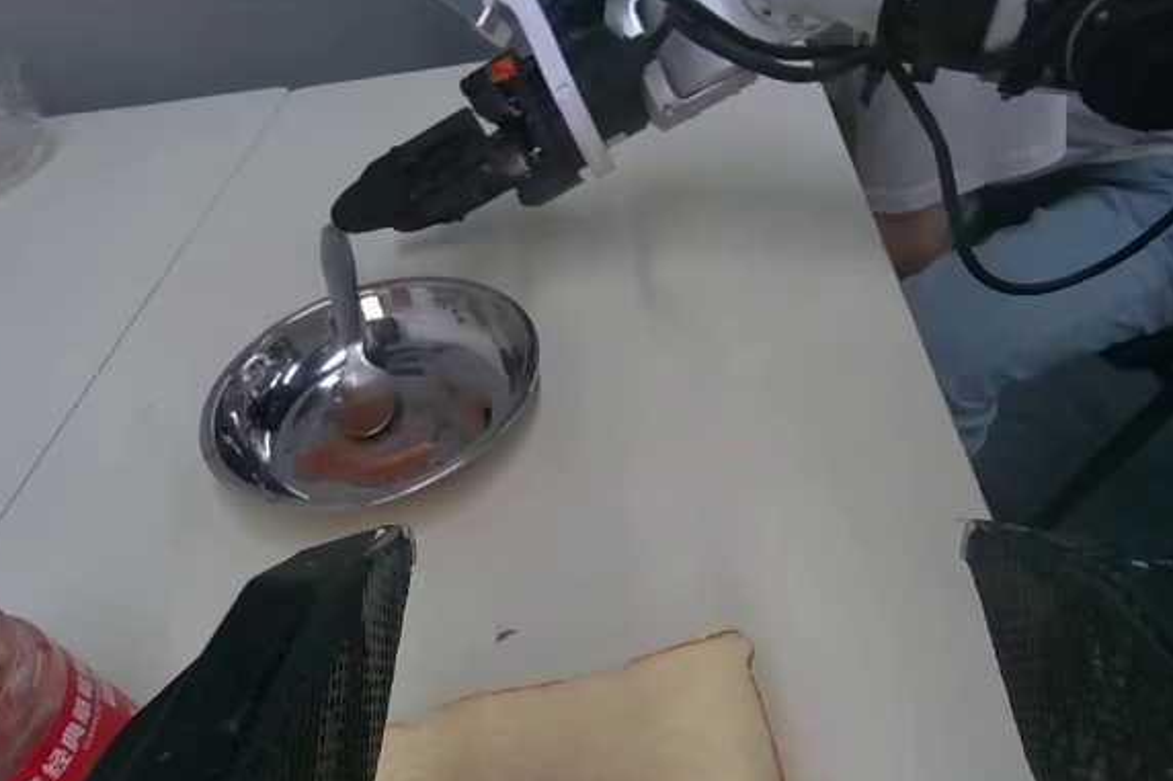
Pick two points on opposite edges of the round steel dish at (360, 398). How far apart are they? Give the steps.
Physical span ≈ 13.8 cm
Edges: (203, 453), (536, 337)
Span in pixels = sqrt((536 - 203)^2 + (453 - 337)^2) = 353 px
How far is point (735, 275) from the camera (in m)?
0.38
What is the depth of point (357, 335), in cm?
36.6
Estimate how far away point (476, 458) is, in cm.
29.7
